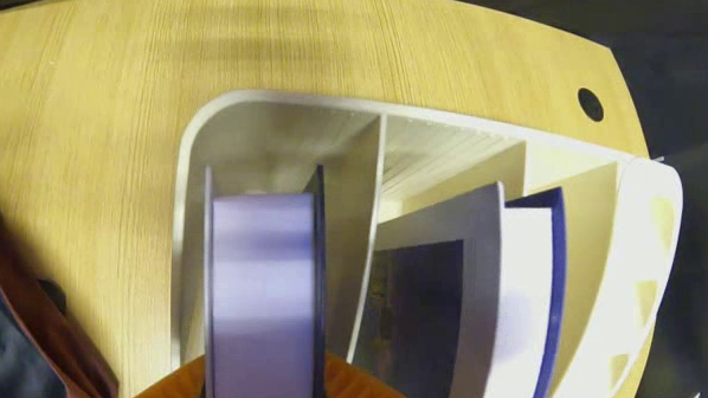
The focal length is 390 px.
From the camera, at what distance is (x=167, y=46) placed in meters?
0.329

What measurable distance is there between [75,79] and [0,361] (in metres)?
0.336

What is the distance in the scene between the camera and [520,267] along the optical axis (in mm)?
114

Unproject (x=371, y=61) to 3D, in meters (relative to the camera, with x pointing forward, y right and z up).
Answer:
(0.377, 0.025, 0.161)

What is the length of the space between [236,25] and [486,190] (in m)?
0.345

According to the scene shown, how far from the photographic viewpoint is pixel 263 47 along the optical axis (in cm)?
35.2

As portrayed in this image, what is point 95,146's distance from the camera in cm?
29.7

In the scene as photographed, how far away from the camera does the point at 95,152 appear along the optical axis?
297mm

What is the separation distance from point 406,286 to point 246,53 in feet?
0.988

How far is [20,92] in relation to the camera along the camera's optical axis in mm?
281

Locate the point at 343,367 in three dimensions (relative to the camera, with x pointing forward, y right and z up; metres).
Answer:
(0.126, 0.000, -0.068)

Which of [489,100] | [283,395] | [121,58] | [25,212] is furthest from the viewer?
[489,100]

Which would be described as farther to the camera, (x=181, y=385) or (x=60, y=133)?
(x=60, y=133)

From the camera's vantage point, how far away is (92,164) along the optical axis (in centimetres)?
29.5

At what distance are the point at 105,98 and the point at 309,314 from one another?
337mm

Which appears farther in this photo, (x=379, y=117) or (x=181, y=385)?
(x=379, y=117)

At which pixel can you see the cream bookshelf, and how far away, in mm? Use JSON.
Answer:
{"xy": [270, 116], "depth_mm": 164}

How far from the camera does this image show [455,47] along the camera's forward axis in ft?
1.336

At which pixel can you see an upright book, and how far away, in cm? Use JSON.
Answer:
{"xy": [258, 276], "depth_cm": 11.0}
